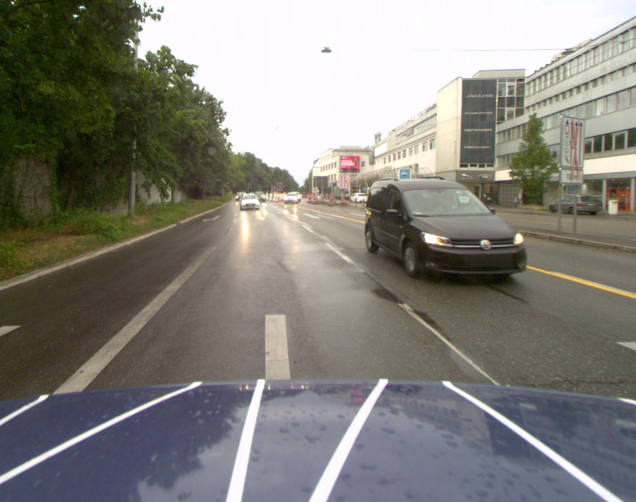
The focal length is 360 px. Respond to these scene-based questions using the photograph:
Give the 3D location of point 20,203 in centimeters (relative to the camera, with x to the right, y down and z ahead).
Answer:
(-1054, -157, 1122)

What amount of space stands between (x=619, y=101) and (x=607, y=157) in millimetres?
4931

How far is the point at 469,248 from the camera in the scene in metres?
6.29

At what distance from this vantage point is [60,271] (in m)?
7.53

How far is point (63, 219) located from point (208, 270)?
9111 millimetres

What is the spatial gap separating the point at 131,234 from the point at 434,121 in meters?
63.9

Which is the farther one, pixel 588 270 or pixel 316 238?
pixel 316 238

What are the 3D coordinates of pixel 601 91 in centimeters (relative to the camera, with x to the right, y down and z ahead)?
(2592, -1506, 3652)

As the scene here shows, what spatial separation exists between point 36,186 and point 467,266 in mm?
13883

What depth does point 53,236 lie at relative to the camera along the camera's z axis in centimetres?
1088

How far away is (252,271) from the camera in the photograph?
774 centimetres

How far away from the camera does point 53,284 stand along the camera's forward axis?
6834mm

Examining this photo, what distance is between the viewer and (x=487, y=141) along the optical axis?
56.4 meters

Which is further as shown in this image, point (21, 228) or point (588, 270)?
point (21, 228)

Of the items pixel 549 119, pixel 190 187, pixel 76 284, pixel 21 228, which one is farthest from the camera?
pixel 549 119

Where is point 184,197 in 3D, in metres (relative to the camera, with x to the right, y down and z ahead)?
(-15.48, -6.07, 39.28)

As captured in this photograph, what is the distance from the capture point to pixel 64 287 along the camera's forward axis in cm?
660

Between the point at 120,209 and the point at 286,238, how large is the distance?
10.9 metres

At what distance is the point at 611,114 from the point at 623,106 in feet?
10.9

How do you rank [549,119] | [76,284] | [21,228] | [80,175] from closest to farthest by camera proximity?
[76,284] → [21,228] → [80,175] → [549,119]

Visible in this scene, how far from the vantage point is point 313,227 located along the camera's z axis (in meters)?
16.7

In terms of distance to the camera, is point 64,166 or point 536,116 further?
point 536,116

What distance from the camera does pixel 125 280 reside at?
7.11m
